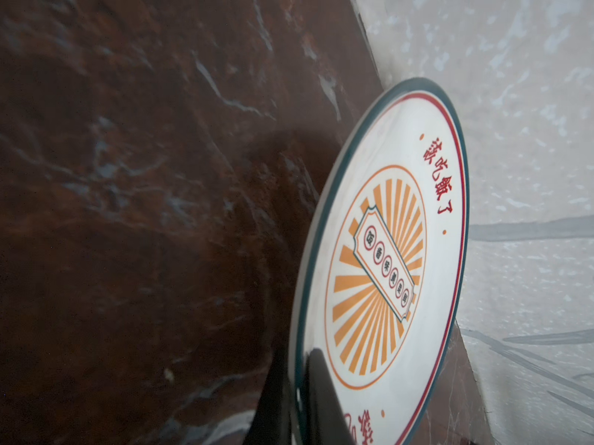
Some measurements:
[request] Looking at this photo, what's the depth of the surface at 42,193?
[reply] 0.059m
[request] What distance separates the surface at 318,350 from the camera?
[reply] 0.090m
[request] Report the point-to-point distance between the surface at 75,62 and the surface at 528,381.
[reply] 0.608m
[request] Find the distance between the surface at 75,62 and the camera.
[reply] 0.063m
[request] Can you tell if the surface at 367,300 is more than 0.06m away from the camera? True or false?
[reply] True
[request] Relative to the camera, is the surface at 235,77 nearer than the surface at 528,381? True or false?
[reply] True
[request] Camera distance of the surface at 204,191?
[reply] 0.086m
